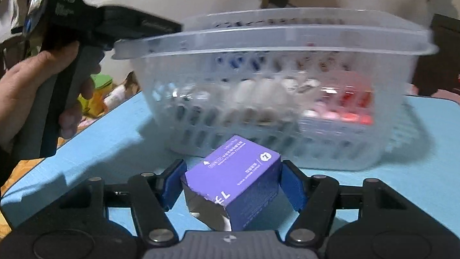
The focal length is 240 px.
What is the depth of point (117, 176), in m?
0.226
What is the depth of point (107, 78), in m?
0.966
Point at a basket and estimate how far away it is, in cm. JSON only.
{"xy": [310, 84], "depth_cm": 16.4}
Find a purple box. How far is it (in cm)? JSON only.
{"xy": [230, 187], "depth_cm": 10.9}
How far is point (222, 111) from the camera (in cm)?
20.7
